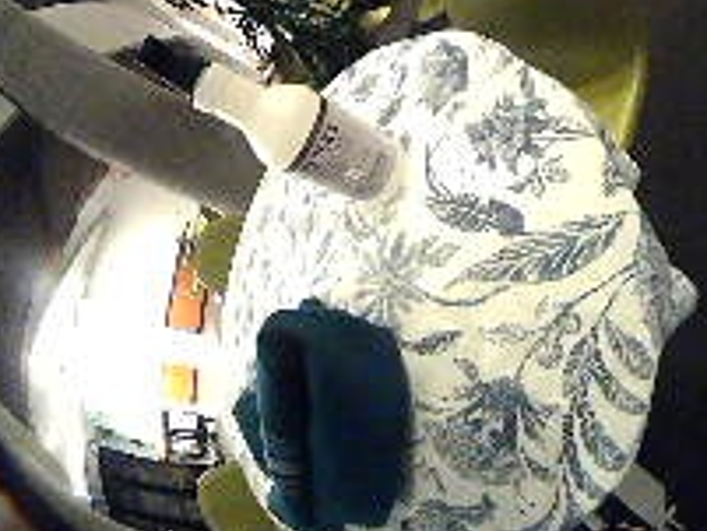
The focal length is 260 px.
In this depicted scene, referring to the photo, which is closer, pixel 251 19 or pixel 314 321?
pixel 314 321

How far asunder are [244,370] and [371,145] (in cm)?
51.8

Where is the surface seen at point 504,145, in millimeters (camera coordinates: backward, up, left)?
(-170, 87, -117)

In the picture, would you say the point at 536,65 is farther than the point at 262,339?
Yes

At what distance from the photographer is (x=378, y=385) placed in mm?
208

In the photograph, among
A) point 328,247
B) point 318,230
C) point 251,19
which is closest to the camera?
point 328,247

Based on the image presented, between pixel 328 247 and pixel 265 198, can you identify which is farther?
pixel 265 198

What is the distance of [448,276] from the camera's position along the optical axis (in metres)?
0.205

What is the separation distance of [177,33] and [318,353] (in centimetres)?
511.2

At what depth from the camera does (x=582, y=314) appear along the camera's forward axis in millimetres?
123

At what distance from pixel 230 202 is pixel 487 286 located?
6.001ft

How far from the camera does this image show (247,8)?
1137 mm

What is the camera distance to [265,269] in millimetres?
568

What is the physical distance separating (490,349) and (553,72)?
0.585 metres

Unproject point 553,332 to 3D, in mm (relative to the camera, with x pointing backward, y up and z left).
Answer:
(-136, -49, -115)

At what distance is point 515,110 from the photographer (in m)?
0.162

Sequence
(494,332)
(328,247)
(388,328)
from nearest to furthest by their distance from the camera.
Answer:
1. (494,332)
2. (388,328)
3. (328,247)

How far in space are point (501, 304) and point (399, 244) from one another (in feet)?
0.375

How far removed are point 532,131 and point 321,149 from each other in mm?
171

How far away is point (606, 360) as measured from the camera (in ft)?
0.357

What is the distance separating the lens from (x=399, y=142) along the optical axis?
0.277 metres

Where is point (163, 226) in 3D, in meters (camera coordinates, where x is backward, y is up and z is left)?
(-4.693, 0.468, 3.681)

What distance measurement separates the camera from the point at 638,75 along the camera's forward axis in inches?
8.45
